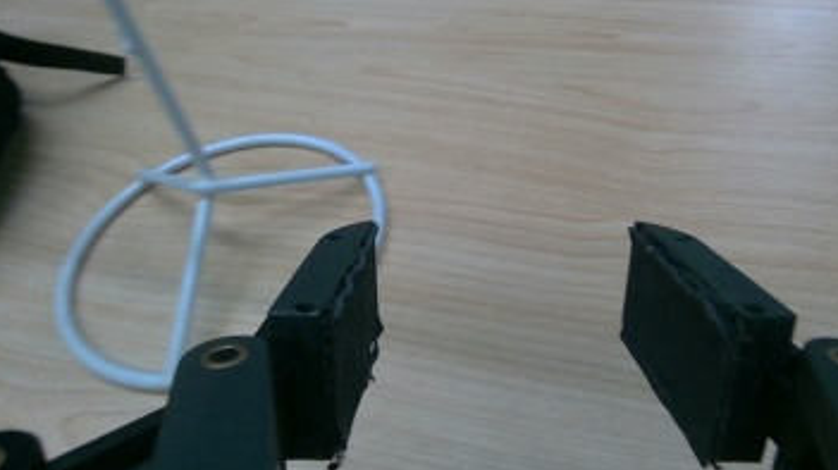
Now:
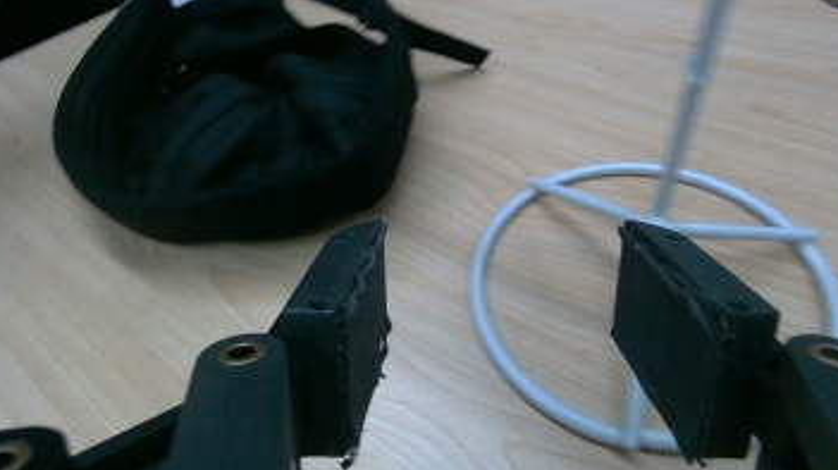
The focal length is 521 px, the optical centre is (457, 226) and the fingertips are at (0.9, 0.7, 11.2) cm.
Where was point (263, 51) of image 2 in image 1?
out of view
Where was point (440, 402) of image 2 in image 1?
[5, 399]
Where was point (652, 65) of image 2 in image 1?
[288, 47]
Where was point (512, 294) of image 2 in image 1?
[105, 281]
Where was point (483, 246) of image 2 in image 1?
[80, 242]
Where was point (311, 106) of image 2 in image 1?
out of view
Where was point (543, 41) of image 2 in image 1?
[193, 41]
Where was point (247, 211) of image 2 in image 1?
out of view
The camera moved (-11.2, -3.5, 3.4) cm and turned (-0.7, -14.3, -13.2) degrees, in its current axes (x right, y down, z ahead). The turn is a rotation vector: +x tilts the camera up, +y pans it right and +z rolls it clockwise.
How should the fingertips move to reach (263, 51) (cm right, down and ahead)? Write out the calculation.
Same point in image 1: out of view, so can't triangulate
Estimated depth ≈ 31.7 cm
Right of the camera = (x − centre x) × depth / focal length = (263 − 457) × 31.7 / 521 = -11.8 cm
Down from the camera = (y − centre y) × depth / focal length = (51 − 226) × 31.7 / 521 = -10.6 cm
Offset = (right, down, depth) − fingertips = (-11.8, -10.6, 31.7) − (0.9, 0.7, 11.2) = (-12.7, -11.3, 20.5) cm
Between the fingers? no
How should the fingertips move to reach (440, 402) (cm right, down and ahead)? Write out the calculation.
Same point in image 1: (5, 399)
Lens distortion: small
With the camera's turn undone = (5, 399) rotated by (0.7, 14.3, 13.2) degrees = (175, 288)
Parallax in x = 175 − 440 = -265 px
Pixels from centre = 175 − 457 = -282 px
Depth = (focal length × move right − pixels from centre × move ahead) / parallax = (521 × (-11.2) − (-282) × 3.4) / (-265) = (-5835.2 − (-958.8)) / (-265) = -4876.4 / (-265) = 18.4 cm
Right of the camera = (x − centre x) × depth / focal length = (440 − 457) × 18.4 / 521 = -0.6 cm
Down from the camera = (y − centre y) × depth / focal length = (402 − 226) × 18.4 / 521 = 6.2 cm
Offset = (right, down, depth) − fingertips = (-0.6, 6.2, 18.4) − (0.9, 0.7, 11.2) = (-1.5, 5.5, 7.2) cm
Between the fingers? no
